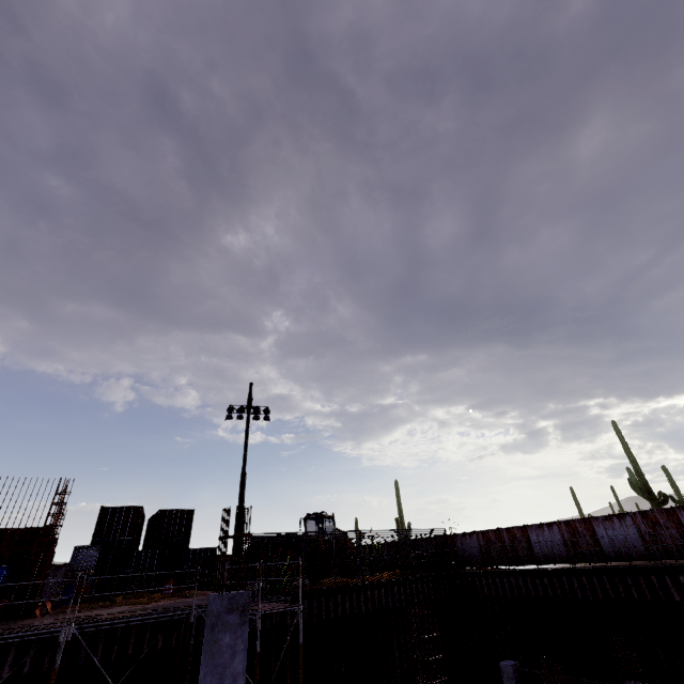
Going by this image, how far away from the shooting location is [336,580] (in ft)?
65.8

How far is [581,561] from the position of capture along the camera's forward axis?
19.7m

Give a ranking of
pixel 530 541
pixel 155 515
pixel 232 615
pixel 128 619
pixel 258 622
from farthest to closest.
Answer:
pixel 155 515 > pixel 530 541 > pixel 128 619 > pixel 258 622 > pixel 232 615

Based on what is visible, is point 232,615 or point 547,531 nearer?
point 232,615

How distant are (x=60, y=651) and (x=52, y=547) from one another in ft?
23.6

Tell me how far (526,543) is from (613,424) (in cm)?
1625

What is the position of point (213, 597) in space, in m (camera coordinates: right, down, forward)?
(-2.40, 4.76, 6.36)

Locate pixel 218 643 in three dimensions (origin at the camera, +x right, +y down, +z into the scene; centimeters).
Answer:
(-211, 517, 586)

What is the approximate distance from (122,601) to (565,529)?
25.2 m

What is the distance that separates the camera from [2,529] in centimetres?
1566

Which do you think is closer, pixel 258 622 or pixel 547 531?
pixel 258 622

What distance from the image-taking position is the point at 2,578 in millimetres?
14578

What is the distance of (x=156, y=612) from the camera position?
42.0 ft

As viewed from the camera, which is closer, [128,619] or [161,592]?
[128,619]

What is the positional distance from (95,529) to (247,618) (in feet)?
70.6

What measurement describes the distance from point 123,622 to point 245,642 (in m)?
10.9

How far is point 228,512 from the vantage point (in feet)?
23.3

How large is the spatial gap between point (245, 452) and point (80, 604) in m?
9.56

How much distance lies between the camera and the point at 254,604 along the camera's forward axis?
42.2ft

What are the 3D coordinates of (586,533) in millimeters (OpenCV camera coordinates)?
(14192, 11149, 19875)

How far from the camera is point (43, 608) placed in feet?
55.5

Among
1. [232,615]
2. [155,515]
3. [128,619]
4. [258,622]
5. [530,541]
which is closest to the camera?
[232,615]

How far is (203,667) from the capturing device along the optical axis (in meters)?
5.92
